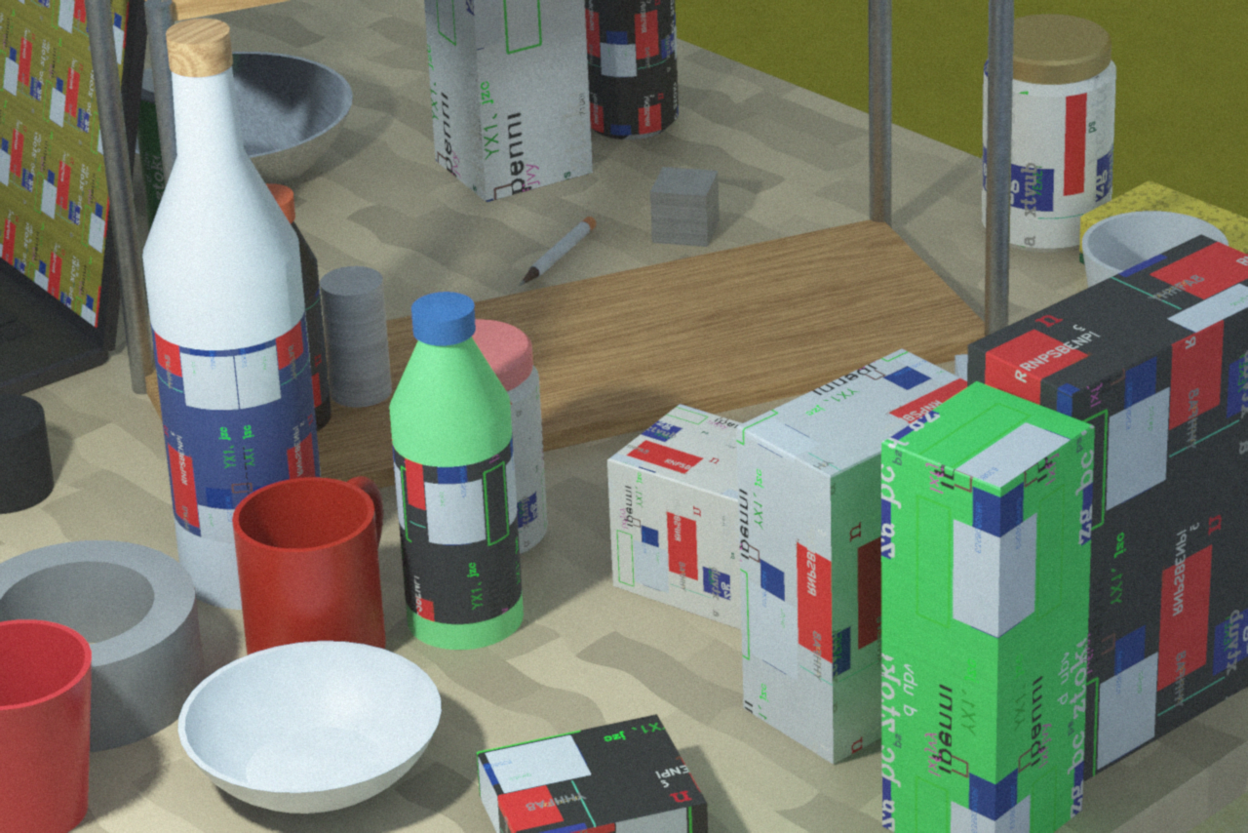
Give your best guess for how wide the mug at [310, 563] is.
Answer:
0.07 metres
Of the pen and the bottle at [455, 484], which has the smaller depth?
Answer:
The bottle
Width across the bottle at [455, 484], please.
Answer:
0.06 metres
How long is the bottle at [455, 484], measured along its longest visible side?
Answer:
0.18 metres
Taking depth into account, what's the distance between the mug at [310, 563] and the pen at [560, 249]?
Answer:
0.46 metres
